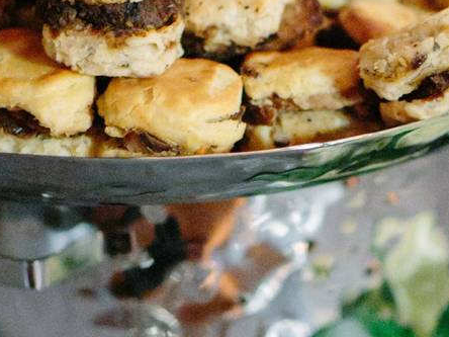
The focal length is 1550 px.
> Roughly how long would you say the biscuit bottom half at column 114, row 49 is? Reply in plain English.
It measures roughly 48 mm.
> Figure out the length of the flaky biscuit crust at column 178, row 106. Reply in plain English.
50 mm, roughly.
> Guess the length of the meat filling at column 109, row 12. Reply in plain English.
50 mm or so.
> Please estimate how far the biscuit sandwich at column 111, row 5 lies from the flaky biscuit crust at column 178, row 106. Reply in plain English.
Roughly 42 mm.
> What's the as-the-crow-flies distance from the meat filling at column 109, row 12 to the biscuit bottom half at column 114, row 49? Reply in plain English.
~13 mm
